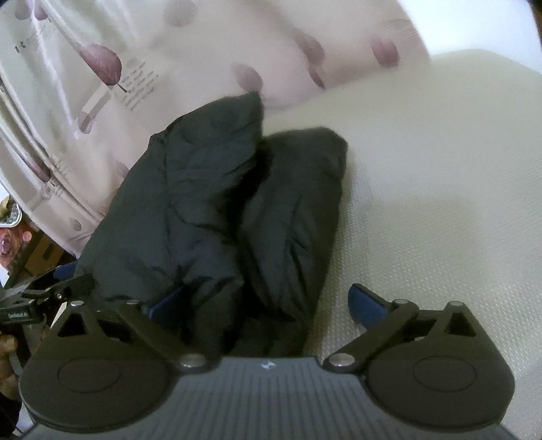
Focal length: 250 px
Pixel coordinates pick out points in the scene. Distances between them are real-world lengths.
d(pixel (424, 260), pixel (391, 399)) = 13 centimeters.
foreground pick, pixel (424, 260) vs pixel (83, 141) = Pixel (424, 260).
more distant of pixel (222, 25) / pixel (162, 400) = Pixel (222, 25).
estimated 3D distance, pixel (83, 141) to pixel (222, 25) = 41 centimeters.
